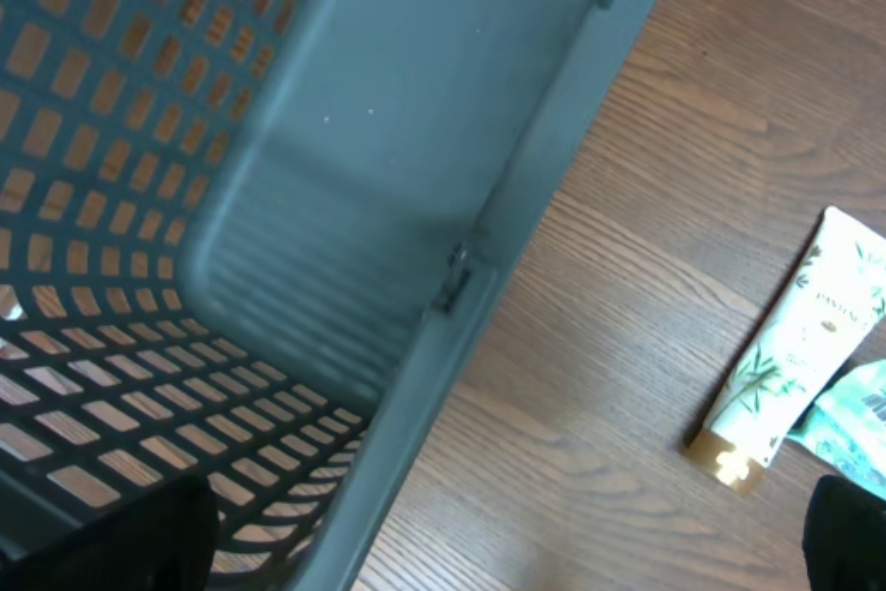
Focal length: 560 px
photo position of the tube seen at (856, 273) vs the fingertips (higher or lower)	higher
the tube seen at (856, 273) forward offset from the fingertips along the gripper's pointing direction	292 mm
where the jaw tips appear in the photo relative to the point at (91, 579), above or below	above
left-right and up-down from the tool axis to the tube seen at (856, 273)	249 mm to the right and 76 mm down
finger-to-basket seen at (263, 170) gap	445 mm
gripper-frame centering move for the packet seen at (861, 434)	245 mm to the right and 170 mm down
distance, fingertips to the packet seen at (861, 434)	378 mm
